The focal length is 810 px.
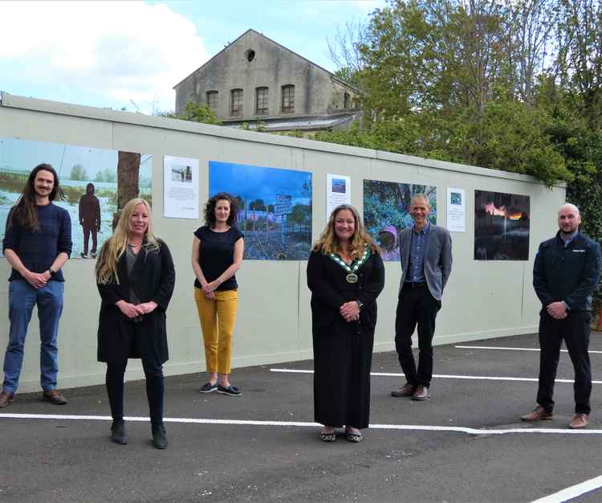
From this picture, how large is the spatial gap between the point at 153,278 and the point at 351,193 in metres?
5.60

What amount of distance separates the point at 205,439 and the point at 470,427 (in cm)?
228

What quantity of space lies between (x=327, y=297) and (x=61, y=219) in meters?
2.68

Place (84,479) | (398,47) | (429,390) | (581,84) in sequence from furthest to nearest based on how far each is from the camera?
(398,47) → (581,84) → (429,390) → (84,479)

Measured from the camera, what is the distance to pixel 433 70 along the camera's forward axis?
101ft

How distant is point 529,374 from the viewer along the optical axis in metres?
9.80

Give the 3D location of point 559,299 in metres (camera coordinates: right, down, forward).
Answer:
(2.28, 0.42, 7.16)

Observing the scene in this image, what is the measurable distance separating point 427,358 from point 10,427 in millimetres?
3963

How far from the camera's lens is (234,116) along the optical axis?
4991 centimetres

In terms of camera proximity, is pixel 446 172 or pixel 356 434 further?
pixel 446 172

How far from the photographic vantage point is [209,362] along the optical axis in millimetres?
8094

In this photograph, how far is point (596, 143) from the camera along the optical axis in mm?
16188

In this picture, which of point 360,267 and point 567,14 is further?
point 567,14

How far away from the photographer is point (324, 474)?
17.3ft

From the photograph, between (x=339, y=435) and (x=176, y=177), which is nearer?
(x=339, y=435)

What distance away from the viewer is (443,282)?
827 cm

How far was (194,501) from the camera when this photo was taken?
4621 millimetres

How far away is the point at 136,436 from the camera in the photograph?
6.12m

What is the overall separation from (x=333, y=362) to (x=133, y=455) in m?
1.64

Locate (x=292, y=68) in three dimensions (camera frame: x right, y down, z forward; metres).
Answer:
(-0.50, -10.80, 48.09)

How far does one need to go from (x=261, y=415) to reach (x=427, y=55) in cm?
2576

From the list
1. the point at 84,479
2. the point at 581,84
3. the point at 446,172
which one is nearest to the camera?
the point at 84,479

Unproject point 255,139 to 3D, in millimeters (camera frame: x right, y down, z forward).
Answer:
(-552, -1362, 9891)
